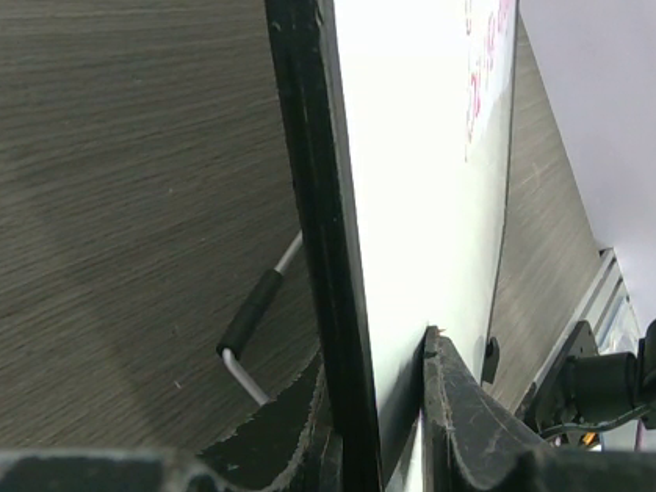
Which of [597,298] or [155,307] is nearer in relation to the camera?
[155,307]

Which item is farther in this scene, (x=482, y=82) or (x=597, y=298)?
(x=597, y=298)

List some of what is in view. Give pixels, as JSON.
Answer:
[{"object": "wire leg", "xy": [249, 315]}]

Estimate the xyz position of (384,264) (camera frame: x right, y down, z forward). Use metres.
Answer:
(0.010, 0.003, 0.103)

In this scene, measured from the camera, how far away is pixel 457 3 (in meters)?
0.169

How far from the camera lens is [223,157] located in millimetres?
308

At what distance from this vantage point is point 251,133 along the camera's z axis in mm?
327

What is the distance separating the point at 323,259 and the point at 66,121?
19.7 cm

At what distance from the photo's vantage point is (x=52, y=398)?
0.718ft

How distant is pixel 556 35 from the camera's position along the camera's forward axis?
2.420ft

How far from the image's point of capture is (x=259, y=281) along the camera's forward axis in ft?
1.000

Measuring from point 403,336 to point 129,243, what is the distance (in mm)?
168

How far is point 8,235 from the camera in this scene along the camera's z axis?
0.730ft

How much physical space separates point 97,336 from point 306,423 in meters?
0.164

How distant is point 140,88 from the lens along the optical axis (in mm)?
280

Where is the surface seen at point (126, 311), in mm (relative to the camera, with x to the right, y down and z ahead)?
(-78, 26, 248)

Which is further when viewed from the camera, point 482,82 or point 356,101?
point 482,82

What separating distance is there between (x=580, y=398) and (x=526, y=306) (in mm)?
97
